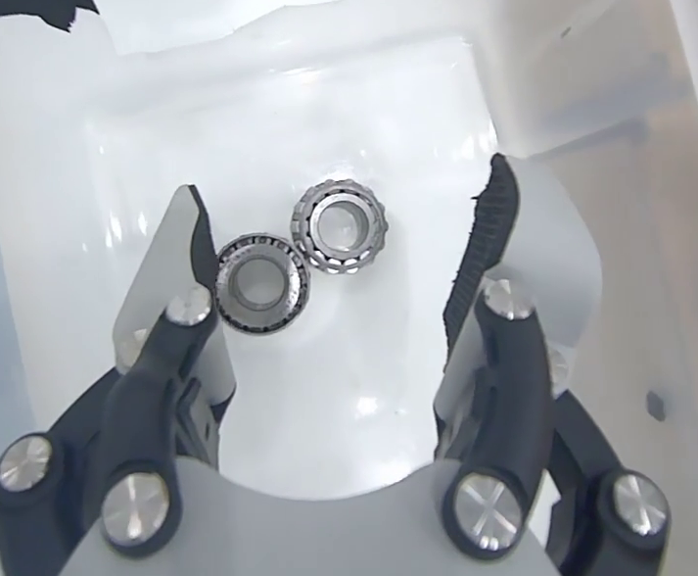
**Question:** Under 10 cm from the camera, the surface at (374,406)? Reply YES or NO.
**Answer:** NO

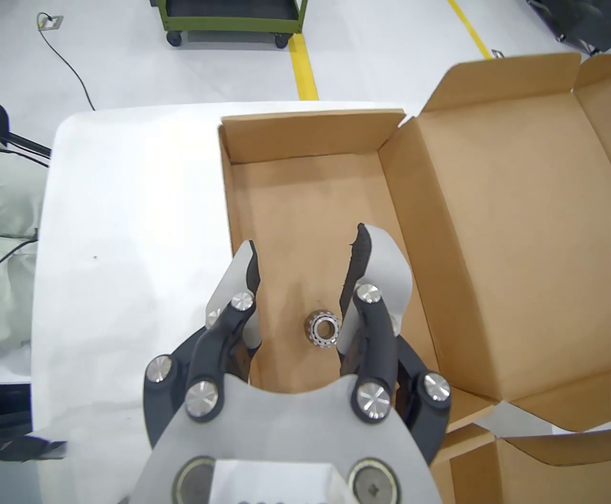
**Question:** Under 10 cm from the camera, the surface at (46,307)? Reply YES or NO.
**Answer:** NO

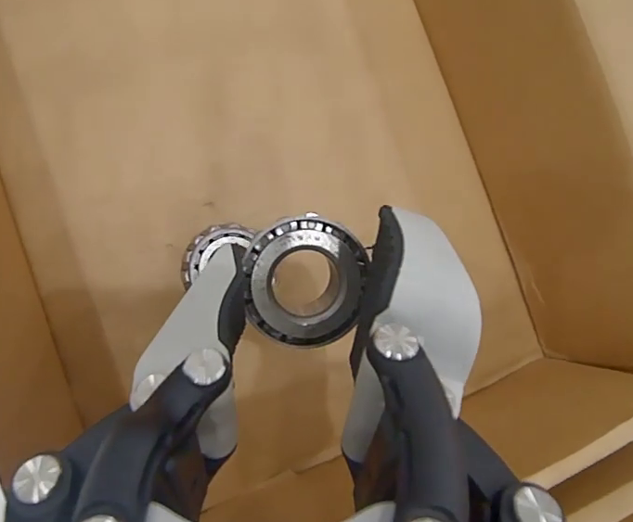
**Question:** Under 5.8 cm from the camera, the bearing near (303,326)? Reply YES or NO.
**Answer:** NO

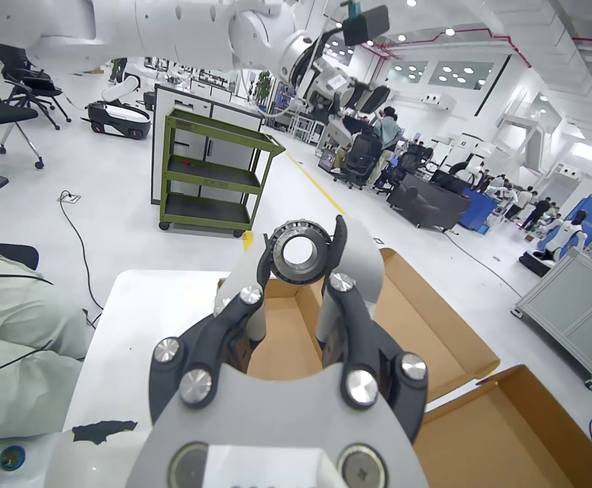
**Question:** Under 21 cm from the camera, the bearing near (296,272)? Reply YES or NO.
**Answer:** YES

